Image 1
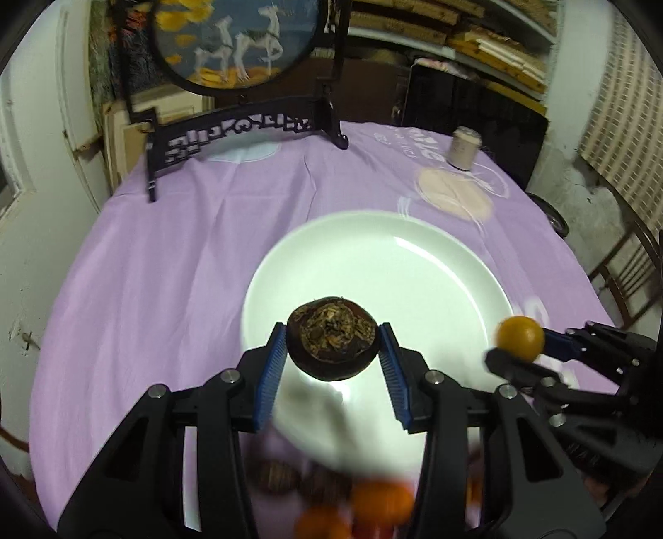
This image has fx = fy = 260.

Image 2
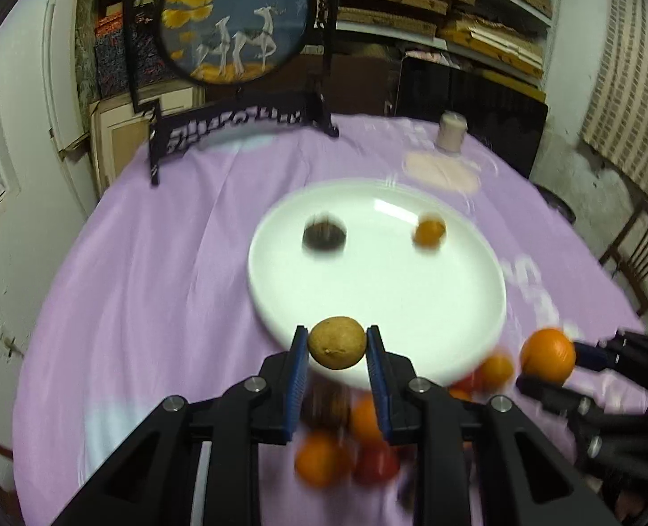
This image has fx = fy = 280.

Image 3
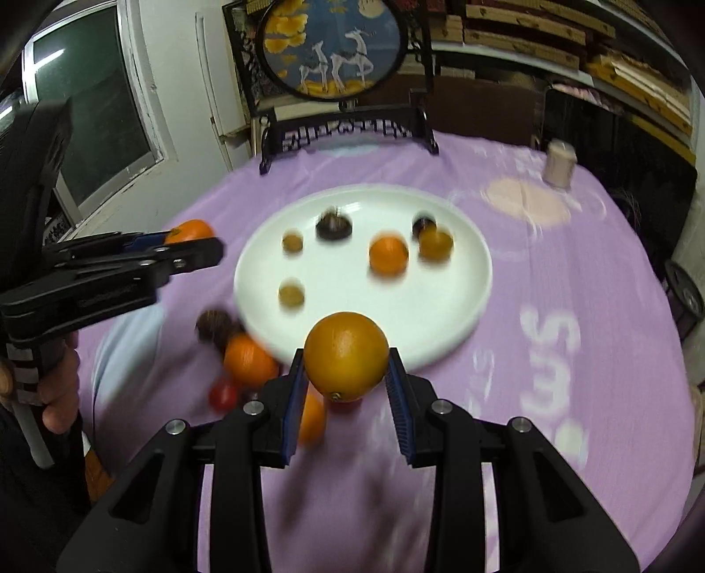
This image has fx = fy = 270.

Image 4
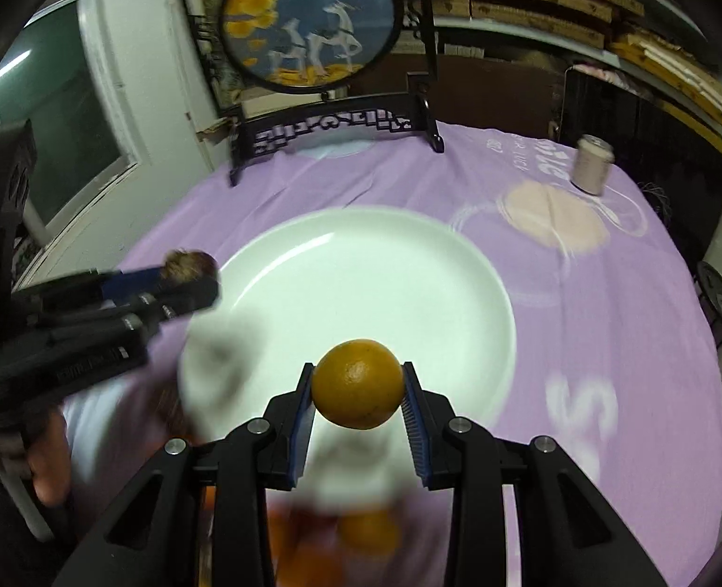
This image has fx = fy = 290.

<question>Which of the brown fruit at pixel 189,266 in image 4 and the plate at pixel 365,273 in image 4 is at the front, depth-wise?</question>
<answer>The brown fruit</answer>
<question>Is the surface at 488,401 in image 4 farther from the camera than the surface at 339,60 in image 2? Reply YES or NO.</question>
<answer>NO</answer>
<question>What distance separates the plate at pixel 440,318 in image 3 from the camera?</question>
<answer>Approximately 0.226 m</answer>
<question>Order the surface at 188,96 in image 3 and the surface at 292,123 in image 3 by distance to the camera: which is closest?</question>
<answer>The surface at 292,123 in image 3</answer>
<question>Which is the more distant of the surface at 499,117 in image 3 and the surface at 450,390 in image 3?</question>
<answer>The surface at 499,117 in image 3</answer>
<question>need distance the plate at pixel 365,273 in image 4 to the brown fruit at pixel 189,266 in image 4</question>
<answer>Approximately 0.157 m</answer>
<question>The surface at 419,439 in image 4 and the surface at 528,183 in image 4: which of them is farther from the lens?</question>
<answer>The surface at 528,183 in image 4</answer>
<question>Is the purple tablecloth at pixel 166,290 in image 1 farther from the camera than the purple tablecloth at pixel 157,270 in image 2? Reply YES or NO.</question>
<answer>NO</answer>
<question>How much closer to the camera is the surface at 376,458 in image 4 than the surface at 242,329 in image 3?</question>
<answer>0.065 m</answer>
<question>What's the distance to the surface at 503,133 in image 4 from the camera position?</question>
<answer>Approximately 0.496 m</answer>
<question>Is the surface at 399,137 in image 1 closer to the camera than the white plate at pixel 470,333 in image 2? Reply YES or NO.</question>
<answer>NO</answer>
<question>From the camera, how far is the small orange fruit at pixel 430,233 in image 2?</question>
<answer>Approximately 0.286 m</answer>
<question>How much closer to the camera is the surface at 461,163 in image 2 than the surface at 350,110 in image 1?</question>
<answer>0.505 m</answer>
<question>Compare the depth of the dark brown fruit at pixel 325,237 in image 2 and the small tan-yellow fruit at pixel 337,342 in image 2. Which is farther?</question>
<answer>The dark brown fruit</answer>
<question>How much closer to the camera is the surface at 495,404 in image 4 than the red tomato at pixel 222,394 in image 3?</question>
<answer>0.033 m</answer>
